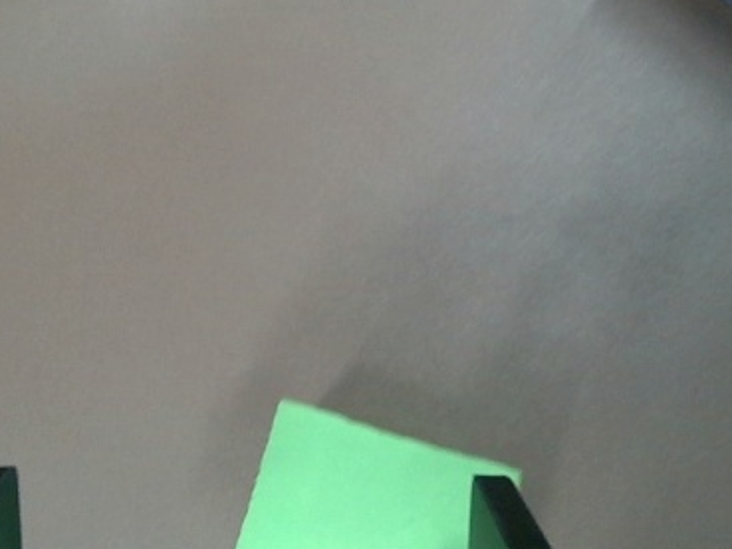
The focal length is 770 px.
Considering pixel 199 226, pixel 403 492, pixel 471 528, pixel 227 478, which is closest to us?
pixel 471 528

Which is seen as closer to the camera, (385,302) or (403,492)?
(403,492)

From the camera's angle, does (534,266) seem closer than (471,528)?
No

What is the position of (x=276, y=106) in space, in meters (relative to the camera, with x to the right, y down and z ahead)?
(-0.033, -0.063, 0.282)

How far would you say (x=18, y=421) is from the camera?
0.850ft

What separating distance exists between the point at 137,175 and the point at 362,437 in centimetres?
14.5

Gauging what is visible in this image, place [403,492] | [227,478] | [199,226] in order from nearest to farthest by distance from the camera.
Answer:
[403,492]
[227,478]
[199,226]

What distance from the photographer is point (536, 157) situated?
269 millimetres

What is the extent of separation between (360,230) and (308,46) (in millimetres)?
77

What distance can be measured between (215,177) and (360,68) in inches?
2.65

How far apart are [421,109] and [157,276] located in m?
0.112

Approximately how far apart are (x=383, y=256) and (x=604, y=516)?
0.103m

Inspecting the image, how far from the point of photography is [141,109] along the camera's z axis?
11.26 inches

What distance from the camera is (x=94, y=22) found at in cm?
29.8

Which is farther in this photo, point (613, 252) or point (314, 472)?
point (613, 252)

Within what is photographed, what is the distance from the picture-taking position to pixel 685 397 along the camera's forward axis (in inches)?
9.66

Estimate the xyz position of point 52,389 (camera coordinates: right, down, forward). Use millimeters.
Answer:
(-109, 40, 261)

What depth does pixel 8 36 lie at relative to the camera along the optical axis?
300 mm

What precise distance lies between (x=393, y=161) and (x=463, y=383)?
0.263ft

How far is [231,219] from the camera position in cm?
27.2

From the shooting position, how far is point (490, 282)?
259mm

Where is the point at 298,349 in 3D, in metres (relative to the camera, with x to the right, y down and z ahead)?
(-0.023, 0.025, 0.258)

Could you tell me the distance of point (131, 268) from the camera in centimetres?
27.0
